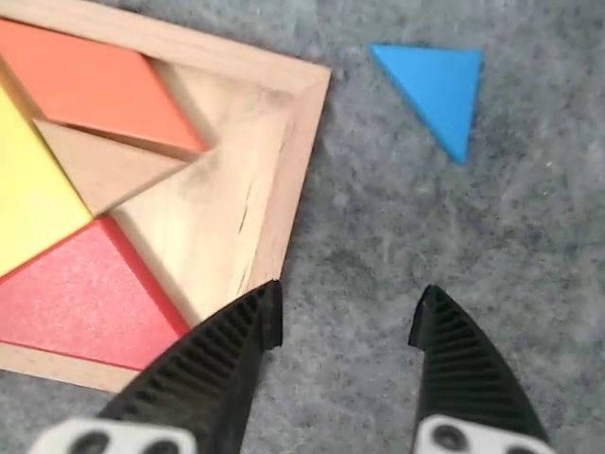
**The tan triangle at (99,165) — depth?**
Depth: 5.2 inches.

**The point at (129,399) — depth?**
Depth: 3.2 inches.

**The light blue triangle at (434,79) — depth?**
Depth: 5.3 inches.

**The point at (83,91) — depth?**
Depth: 5.1 inches.

